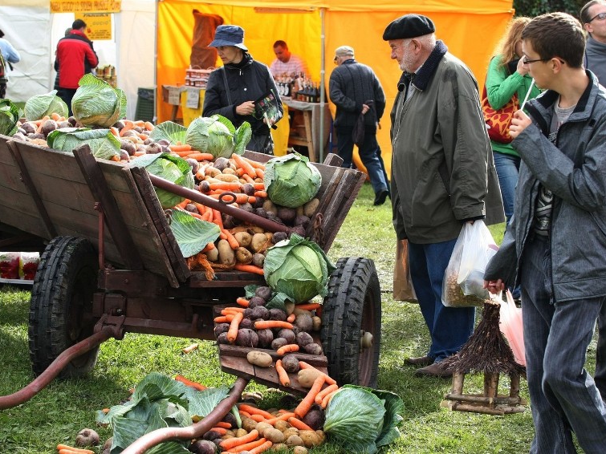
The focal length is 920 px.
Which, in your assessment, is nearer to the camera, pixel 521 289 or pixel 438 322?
pixel 521 289

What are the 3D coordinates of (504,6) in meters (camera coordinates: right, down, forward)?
(3.06, -3.35, 14.08)

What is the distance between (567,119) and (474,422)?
1.96 meters

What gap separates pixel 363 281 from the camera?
4849 millimetres

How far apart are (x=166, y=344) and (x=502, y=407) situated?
2.63 meters

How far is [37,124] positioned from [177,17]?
1041 centimetres

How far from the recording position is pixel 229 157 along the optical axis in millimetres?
5888

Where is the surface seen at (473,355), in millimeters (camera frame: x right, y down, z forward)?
(843, 636, 4568)

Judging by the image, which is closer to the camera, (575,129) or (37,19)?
(575,129)

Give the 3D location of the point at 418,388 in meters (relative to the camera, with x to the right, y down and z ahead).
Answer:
(0.68, 0.95, 5.44)

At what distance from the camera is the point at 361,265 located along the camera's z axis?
494cm

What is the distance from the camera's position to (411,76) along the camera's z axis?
563 cm

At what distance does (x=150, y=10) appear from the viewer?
18923 mm

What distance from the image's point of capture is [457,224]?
5.48 meters

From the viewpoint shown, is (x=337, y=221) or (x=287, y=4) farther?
(x=287, y=4)

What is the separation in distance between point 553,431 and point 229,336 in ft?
5.01

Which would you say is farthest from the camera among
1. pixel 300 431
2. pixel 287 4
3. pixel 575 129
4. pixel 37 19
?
pixel 37 19

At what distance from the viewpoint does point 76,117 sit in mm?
5609

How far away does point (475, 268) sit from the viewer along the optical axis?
519 cm

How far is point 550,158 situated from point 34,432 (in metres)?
2.72

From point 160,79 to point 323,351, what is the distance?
1243 cm

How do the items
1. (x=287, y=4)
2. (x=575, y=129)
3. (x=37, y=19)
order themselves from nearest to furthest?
(x=575, y=129) < (x=287, y=4) < (x=37, y=19)

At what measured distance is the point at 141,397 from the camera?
3972 millimetres
